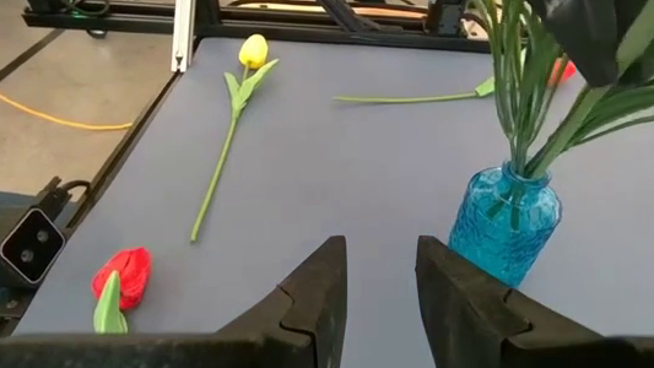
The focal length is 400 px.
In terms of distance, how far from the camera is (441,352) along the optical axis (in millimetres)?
83

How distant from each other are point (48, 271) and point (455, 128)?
41.3 centimetres

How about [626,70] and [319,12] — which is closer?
[626,70]

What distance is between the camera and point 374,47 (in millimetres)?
596

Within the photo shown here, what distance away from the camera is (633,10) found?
0.431 feet

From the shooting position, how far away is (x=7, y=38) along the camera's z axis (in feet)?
8.217

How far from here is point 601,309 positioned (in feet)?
0.970

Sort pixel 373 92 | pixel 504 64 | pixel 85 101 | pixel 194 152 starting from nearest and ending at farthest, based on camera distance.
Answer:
pixel 504 64
pixel 194 152
pixel 373 92
pixel 85 101

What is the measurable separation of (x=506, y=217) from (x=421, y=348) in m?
0.109

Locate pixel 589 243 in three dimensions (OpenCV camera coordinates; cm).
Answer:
(23.3, 5.3, 34.0)

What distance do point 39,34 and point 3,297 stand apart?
292.0cm

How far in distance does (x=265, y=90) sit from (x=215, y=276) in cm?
27.3

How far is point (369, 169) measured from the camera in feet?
1.328

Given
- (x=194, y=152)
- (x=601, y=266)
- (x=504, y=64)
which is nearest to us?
(x=504, y=64)

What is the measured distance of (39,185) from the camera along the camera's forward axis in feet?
5.288

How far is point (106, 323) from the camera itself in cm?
24.8

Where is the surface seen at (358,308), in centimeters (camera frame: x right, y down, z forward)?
(2.4, 9.3, 29.6)

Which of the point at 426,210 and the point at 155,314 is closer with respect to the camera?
the point at 155,314

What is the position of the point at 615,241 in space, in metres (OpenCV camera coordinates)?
(0.259, 0.051, 0.343)

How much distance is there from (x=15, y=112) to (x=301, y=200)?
7.201 ft

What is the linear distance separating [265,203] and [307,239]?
0.058m

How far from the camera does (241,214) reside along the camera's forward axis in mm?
361

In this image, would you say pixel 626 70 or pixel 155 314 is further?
pixel 155 314
